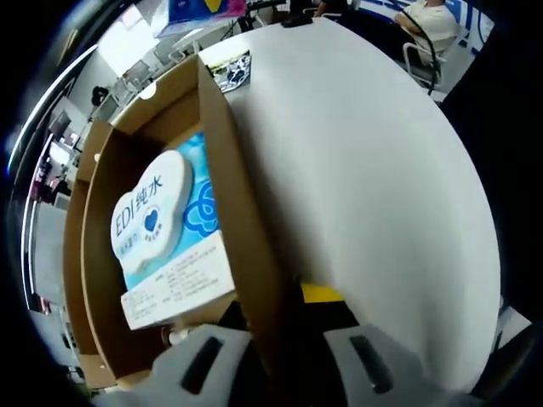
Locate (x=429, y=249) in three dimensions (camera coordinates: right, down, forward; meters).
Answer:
(0.124, 0.037, 0.097)

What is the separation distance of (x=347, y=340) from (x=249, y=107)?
0.238m

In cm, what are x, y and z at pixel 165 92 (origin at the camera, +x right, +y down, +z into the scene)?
(-13.2, -13.4, 15.9)

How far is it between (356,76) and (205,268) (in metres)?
0.270

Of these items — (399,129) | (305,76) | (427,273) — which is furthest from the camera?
(305,76)

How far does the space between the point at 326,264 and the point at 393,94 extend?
0.215 m

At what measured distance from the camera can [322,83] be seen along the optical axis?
18.7cm

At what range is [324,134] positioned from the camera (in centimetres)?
15.8

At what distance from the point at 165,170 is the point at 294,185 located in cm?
10.2

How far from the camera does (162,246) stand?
0.293ft

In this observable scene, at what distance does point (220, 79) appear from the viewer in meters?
0.261

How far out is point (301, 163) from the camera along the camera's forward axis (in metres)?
0.154

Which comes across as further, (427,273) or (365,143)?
(365,143)

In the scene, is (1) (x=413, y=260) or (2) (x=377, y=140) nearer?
(1) (x=413, y=260)

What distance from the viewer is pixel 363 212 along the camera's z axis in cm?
12.5

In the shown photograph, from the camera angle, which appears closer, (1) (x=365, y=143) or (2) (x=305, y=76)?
(1) (x=365, y=143)

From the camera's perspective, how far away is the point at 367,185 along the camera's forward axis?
13.1cm

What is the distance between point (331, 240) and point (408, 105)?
18.8cm

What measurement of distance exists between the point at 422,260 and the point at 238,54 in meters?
0.468

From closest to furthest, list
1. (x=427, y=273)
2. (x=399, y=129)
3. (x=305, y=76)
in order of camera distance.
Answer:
(x=427, y=273)
(x=399, y=129)
(x=305, y=76)

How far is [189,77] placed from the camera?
156 millimetres

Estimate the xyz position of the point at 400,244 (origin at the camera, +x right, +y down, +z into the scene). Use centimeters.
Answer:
(9.7, 3.1, 10.8)

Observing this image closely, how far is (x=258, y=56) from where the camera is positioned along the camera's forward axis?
10.42 inches
